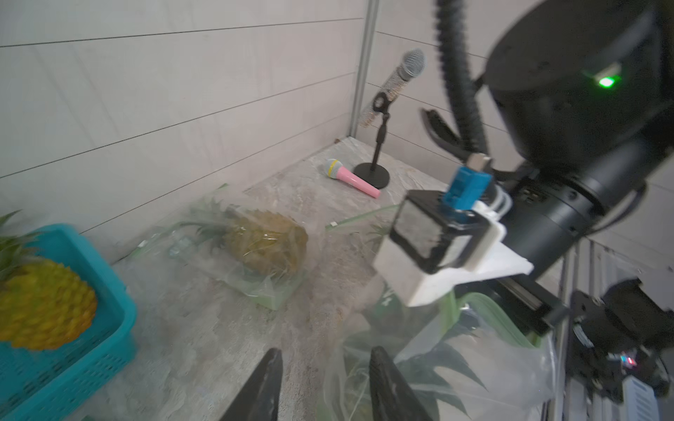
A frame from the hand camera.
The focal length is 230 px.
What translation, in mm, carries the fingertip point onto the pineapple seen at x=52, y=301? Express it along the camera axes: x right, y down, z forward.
(-363, 49, 214)
